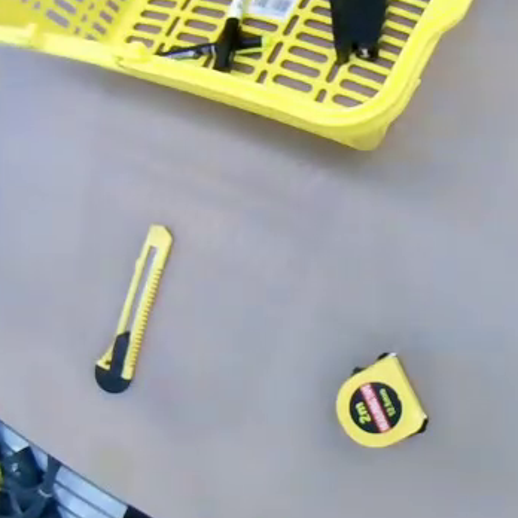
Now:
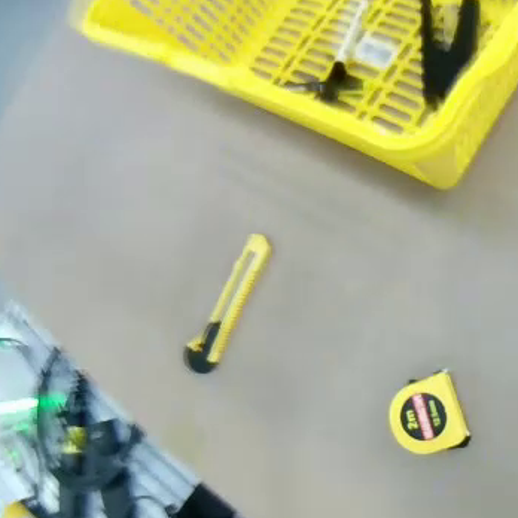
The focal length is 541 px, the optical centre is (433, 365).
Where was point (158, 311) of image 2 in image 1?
[57, 329]
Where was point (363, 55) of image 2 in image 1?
[259, 8]
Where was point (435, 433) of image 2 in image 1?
[391, 424]
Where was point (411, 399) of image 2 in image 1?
[360, 391]
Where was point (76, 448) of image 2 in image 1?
out of view
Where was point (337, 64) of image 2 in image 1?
[230, 21]
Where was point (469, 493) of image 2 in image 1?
[433, 478]
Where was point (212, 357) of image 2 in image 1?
[126, 374]
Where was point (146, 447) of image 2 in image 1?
[69, 470]
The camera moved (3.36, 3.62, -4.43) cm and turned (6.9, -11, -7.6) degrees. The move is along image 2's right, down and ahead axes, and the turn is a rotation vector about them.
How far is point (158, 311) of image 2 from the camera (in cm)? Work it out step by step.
Match in image 1: (57, 329)
Lens distortion: too large to triangulate
Estimated depth ~ 50.4 cm
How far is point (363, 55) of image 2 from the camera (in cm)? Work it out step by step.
Match in image 1: (259, 8)
Lens distortion: too large to triangulate
Estimated depth ~ 45.4 cm
